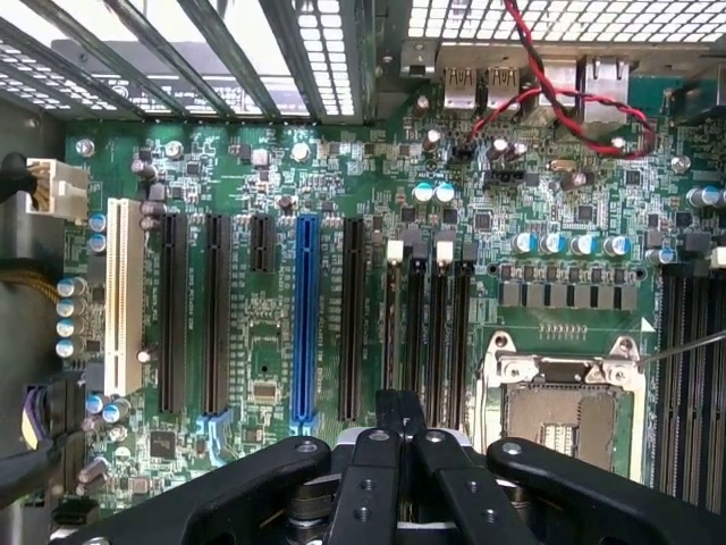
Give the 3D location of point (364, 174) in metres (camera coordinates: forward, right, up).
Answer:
(0.203, 0.001, 0.047)

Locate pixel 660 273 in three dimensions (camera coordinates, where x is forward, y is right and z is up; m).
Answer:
(0.200, 0.135, 0.002)

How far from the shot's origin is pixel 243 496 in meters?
0.087

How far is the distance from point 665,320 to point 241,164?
20.5 cm

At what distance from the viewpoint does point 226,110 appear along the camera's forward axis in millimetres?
194

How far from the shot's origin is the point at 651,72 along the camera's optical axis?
18.1 cm

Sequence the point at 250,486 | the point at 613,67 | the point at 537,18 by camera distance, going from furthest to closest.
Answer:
the point at 613,67 > the point at 537,18 > the point at 250,486

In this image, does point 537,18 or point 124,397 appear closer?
point 537,18

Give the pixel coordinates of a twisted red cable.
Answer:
(566, 97)

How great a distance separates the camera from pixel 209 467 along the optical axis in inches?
8.18

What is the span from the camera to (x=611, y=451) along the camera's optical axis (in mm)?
201

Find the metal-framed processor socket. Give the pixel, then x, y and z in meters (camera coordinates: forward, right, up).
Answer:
(564, 409), at (0.200, 0.091, -0.059)

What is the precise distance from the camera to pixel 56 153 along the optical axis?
20.5 centimetres

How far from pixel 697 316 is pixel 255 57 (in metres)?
0.210

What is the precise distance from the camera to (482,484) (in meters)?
0.086

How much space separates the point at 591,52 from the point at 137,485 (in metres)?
0.268

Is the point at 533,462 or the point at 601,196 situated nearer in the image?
the point at 533,462

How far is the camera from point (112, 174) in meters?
0.205

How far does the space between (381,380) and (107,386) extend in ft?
0.393
